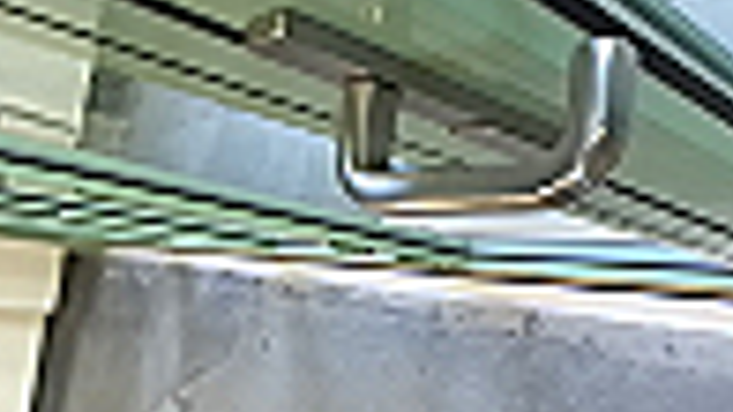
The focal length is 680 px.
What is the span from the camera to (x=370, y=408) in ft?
6.31

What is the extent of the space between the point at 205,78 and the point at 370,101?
10.6cm

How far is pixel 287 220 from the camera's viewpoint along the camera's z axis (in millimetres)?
1294

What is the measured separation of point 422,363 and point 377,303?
269 millimetres

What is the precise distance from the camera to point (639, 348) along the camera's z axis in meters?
1.29

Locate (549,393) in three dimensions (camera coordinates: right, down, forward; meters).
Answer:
(0.405, 0.416, 1.439)

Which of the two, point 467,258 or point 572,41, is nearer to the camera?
point 572,41

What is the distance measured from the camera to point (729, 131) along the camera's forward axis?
36.8 centimetres

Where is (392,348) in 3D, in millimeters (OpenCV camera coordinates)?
(76, 402, 1894)

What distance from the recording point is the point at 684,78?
328 mm

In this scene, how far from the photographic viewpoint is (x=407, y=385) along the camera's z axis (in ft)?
5.97

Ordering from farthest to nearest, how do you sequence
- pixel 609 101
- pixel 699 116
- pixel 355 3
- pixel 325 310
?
pixel 325 310, pixel 699 116, pixel 355 3, pixel 609 101

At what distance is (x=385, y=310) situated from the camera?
6.422 ft

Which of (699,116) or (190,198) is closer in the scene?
(699,116)

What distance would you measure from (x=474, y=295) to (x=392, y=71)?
144.6 cm

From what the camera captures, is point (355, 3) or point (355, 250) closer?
point (355, 3)

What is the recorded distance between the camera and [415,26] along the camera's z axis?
266mm

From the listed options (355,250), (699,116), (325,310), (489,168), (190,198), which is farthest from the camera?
(325,310)

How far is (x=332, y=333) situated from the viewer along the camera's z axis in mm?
2141

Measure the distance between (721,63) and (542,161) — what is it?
0.677 ft

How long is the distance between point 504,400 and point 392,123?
1369 millimetres

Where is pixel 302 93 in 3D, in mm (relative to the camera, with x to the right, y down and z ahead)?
(-31, -58, 360)

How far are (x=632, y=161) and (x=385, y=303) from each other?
1.60m
